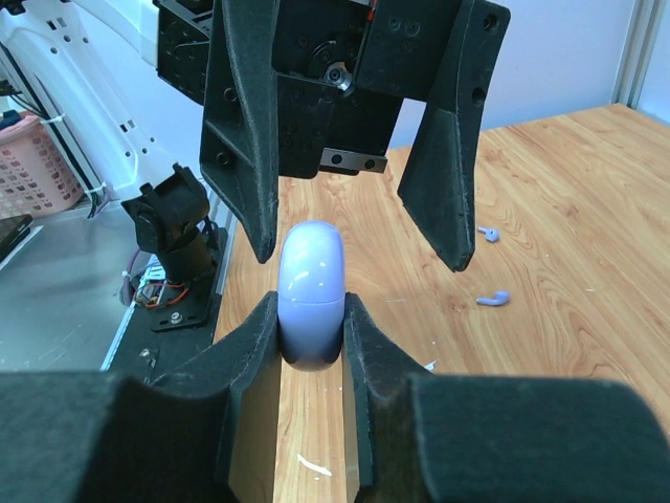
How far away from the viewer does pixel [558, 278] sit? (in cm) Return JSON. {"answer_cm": 44.0}
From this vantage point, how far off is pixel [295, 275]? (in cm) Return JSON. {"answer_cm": 11.6}
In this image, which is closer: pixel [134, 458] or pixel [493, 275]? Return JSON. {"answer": "pixel [134, 458]"}
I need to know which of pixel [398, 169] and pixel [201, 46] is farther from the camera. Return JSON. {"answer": "pixel [398, 169]"}
